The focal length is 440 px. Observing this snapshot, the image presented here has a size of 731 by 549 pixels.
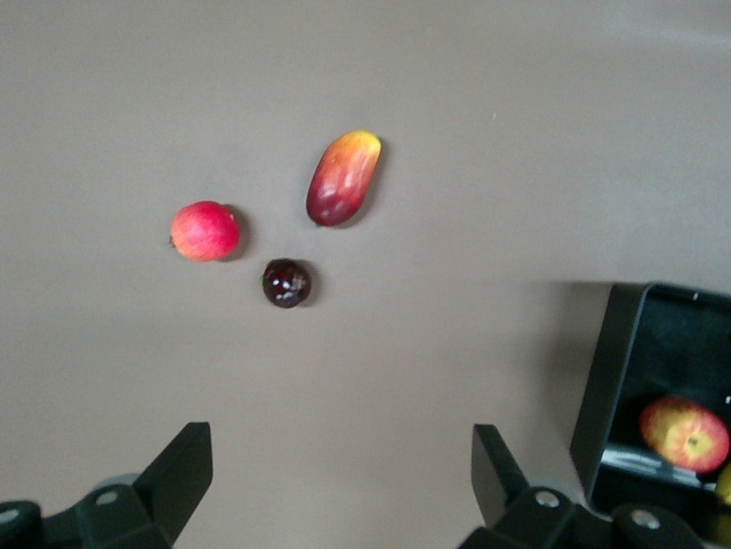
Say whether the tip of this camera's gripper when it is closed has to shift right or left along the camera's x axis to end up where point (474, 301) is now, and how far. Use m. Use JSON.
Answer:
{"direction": "right", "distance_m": 0.139}

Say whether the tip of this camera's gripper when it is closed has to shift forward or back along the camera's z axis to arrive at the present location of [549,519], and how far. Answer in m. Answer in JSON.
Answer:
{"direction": "back", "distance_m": 0.068}

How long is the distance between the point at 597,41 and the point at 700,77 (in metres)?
0.12

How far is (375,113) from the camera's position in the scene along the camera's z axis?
539mm

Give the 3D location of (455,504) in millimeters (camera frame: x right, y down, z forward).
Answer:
(112, 293, 573)

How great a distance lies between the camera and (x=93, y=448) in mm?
661

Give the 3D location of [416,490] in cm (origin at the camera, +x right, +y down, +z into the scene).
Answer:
(6.2, 27.7, 58.0)

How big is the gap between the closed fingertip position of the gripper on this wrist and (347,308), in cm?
40.6

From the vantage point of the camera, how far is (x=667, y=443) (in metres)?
0.46

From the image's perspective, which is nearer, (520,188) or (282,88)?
(520,188)

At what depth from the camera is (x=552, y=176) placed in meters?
0.51

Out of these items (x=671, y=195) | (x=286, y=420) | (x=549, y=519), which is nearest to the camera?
(x=549, y=519)

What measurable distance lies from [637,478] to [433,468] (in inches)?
9.55

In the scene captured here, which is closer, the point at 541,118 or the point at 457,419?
the point at 541,118

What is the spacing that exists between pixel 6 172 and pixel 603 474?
0.90 m

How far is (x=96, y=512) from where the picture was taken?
9.9 centimetres

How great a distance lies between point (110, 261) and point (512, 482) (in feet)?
2.14

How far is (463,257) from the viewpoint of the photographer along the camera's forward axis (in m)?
0.54

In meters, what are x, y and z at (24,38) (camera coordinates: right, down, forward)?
(-0.475, -0.332, 0.609)

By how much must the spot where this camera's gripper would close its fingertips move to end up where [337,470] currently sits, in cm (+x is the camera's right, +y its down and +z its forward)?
(-3.2, 19.6, 43.1)

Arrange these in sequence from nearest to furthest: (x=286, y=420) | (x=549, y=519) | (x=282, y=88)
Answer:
(x=549, y=519), (x=282, y=88), (x=286, y=420)

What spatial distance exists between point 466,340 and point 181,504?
17.89 inches

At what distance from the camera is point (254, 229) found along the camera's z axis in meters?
0.58

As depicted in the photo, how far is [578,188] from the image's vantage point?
50.8 centimetres

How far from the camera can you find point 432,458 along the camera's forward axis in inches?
22.49

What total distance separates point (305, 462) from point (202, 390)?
175 millimetres

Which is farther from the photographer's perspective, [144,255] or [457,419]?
[144,255]
